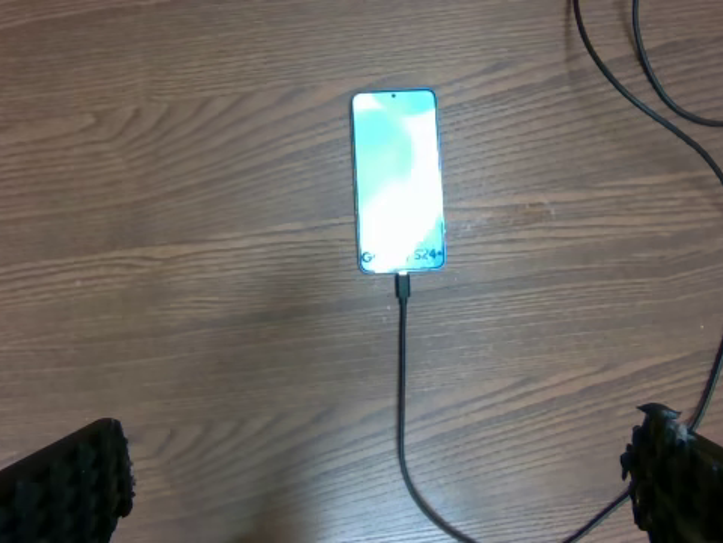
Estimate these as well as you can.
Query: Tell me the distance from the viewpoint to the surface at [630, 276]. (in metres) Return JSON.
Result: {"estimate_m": 0.440}
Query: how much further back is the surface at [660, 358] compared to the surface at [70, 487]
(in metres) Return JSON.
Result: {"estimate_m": 0.367}
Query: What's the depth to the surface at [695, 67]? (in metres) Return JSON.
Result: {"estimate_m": 0.440}
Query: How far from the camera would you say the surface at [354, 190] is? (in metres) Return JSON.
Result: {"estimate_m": 0.431}
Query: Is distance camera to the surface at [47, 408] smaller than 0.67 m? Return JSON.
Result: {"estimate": true}
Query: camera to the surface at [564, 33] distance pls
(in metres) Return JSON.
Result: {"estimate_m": 0.437}
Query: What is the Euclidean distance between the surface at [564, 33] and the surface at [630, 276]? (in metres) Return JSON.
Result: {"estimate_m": 0.227}
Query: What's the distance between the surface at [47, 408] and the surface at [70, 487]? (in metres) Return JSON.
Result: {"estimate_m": 0.430}
